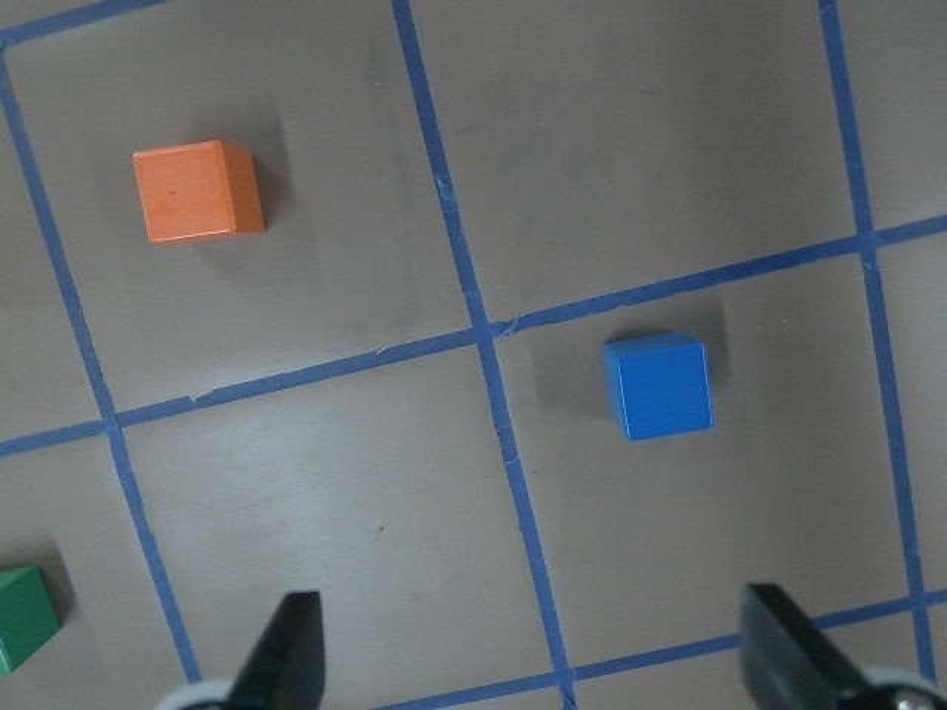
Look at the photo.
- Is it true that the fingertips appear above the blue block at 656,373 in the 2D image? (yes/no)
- No
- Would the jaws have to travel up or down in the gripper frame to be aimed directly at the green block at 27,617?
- Down
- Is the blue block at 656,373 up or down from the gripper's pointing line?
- Up
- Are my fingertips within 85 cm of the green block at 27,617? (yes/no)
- Yes
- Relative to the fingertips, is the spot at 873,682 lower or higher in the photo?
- Lower
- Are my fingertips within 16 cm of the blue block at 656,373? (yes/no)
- No
